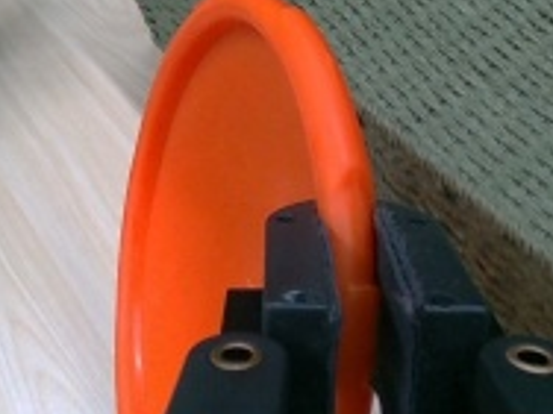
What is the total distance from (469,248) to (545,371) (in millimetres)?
180

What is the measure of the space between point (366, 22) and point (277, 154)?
27.9cm

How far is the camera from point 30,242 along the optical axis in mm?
398

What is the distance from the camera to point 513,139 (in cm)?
36.3

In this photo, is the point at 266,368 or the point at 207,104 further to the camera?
the point at 207,104

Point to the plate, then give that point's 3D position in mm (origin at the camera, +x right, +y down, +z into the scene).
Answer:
(227, 207), at (-16, 0, 216)

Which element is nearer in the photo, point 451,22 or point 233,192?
point 233,192

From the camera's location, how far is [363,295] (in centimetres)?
9.1

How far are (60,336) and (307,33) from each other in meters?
0.28

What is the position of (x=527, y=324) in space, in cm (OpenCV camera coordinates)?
(9.3, 4.4, 23.6)

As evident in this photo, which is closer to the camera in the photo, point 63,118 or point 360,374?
point 360,374

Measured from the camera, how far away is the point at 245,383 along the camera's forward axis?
0.215ft

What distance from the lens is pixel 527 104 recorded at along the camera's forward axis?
373 mm

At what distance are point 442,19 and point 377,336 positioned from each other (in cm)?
37.2

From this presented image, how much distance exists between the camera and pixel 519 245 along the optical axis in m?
0.21

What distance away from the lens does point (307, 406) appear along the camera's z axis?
0.08 m

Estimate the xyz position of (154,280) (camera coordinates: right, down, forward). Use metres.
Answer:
(-0.049, 0.030, 0.258)

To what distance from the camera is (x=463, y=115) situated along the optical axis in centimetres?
37.8
